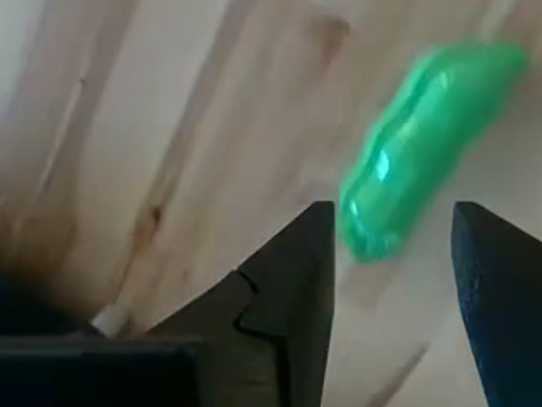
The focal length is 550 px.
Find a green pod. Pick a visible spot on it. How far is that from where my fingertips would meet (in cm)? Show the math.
Where the fingertips would meet: at (404, 229), depth ≈ 11.0 cm
Green pod: at (453, 93), depth ≈ 16.8 cm
Ahead = object depth - fingertip depth = 16.8 - 11.0 = 5.8 cm
Right of the fingertips ≈ 2.1 cm
Down from the fingertips ≈ -3.2 cm
Distance = √(ahead² + right² + down²) = √(5.8² + 2.1² + (-3.2)²) = 6.9 cm
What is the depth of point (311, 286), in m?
0.073
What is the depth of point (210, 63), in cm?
20.6
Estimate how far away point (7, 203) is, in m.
0.240
